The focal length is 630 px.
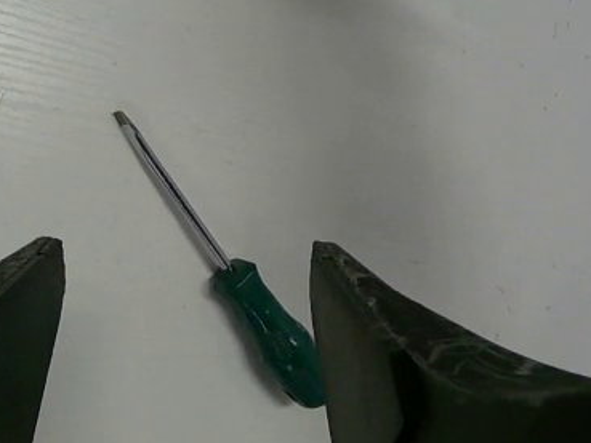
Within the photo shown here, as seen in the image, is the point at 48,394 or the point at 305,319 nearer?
the point at 48,394

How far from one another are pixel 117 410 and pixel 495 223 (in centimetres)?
34.0

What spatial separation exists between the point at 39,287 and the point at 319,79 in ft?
0.906

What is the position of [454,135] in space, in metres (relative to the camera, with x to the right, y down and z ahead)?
(0.113, -0.063, 0.472)

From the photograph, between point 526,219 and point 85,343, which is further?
point 526,219

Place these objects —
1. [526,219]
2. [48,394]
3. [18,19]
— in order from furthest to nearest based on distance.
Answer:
[526,219]
[48,394]
[18,19]

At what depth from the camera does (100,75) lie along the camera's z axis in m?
0.277

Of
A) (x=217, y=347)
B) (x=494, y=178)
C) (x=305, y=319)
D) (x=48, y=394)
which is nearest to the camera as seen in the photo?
(x=48, y=394)

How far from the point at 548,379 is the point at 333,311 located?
53 mm

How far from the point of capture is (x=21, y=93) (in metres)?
0.252

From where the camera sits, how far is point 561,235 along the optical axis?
599mm

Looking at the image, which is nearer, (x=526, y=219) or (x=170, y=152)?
(x=170, y=152)

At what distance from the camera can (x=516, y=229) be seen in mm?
544

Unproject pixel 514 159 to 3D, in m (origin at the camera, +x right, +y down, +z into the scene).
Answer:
(0.175, -0.051, 0.534)

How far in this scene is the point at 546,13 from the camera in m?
0.554

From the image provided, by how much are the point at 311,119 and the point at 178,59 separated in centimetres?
9.6

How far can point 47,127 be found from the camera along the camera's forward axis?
26.2 cm

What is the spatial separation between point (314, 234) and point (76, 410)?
168 millimetres

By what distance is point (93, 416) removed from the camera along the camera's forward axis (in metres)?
0.290

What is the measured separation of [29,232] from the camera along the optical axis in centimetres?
26.1

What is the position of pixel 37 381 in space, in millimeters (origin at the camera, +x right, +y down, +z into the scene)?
(-52, 33, 124)

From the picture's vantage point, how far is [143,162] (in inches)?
11.68

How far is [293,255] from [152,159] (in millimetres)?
111
